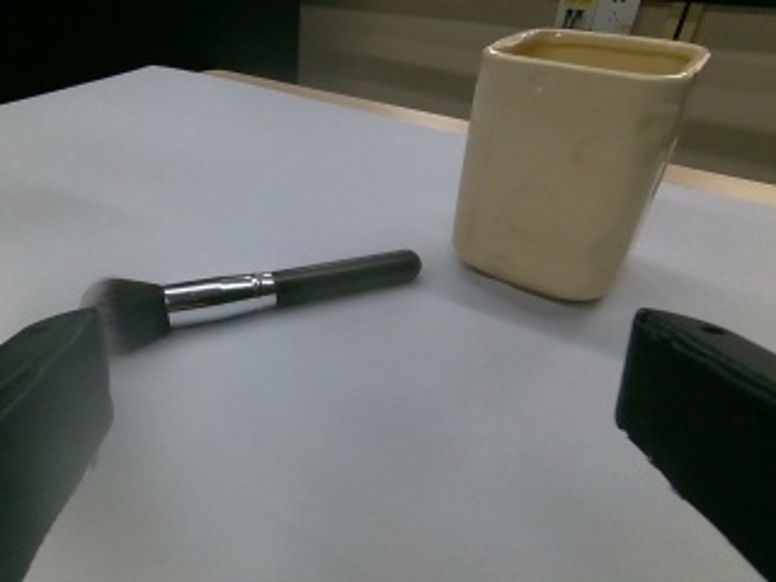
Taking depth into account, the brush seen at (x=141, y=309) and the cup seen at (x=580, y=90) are 0.199 m apart.
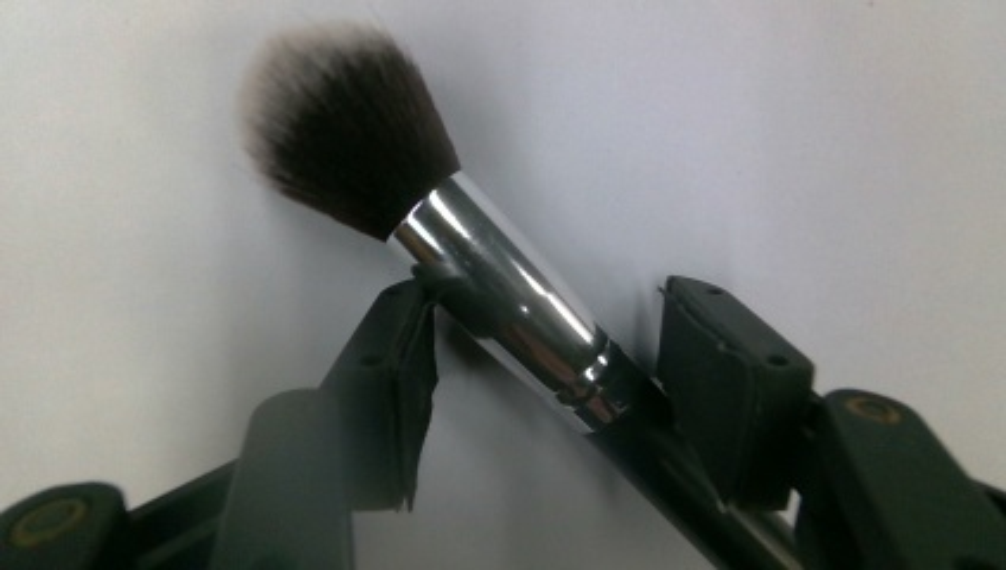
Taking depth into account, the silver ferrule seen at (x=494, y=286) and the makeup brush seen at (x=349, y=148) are 0.030 m apart.
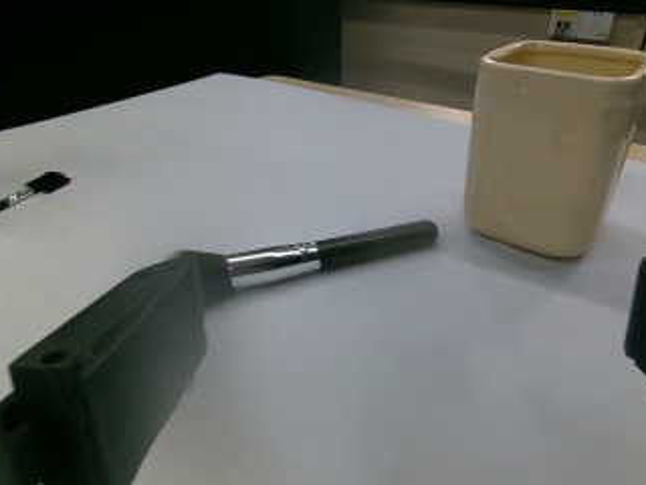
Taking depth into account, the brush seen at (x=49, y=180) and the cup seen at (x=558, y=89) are 0.396 m apart.
